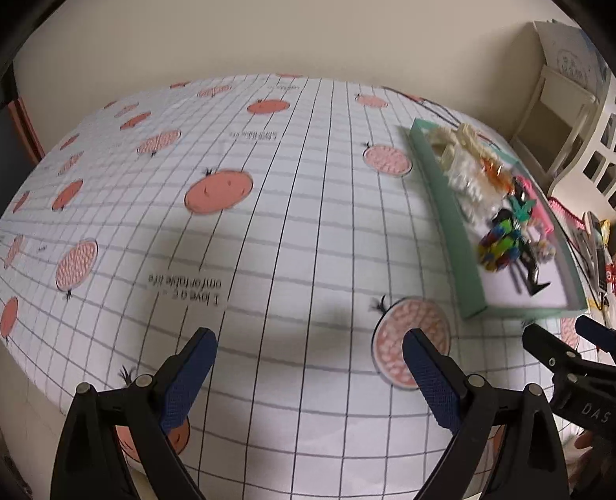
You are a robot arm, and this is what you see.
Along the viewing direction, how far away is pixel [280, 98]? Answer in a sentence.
I'd say 0.364 m.
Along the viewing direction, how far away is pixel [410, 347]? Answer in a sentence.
I'd say 0.098 m.
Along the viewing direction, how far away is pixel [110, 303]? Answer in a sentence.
I'd say 0.147 m.
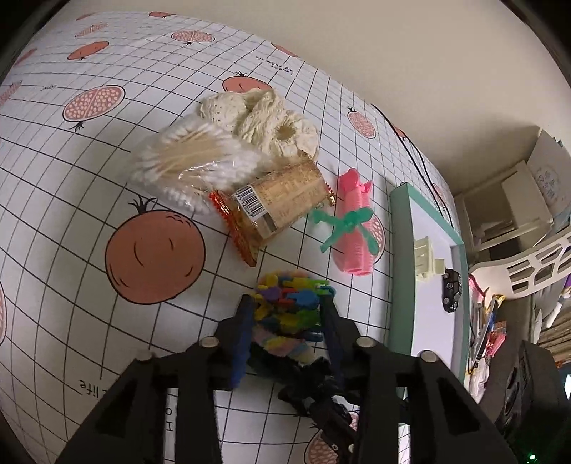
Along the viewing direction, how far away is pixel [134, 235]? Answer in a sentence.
I'd say 0.119 m.
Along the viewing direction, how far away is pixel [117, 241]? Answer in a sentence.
I'd say 0.112 m.
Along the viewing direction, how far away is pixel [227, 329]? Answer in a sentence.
I'd say 0.087 m.
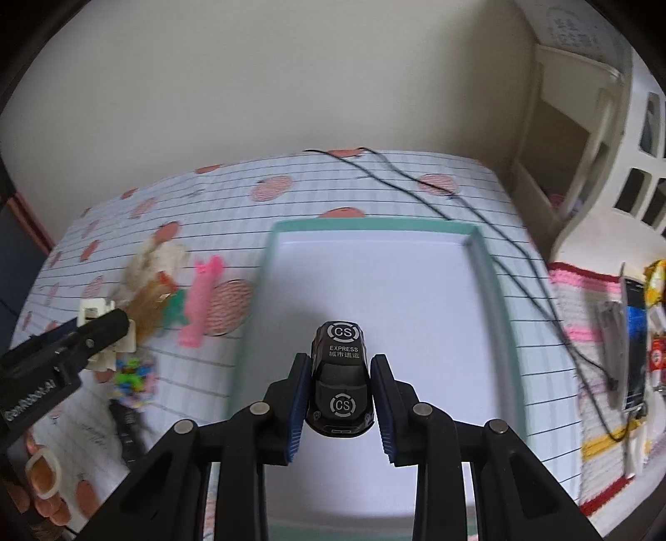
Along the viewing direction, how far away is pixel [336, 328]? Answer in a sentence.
I'd say 0.130 m.
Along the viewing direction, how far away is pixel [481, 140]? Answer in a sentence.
I'd say 0.386 m.
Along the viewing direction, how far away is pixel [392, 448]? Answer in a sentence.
I'd say 0.067 m.
